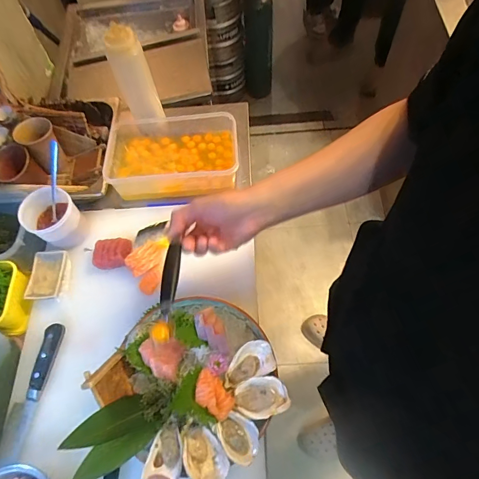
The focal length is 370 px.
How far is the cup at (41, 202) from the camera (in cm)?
66.8
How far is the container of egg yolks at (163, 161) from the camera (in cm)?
74.9
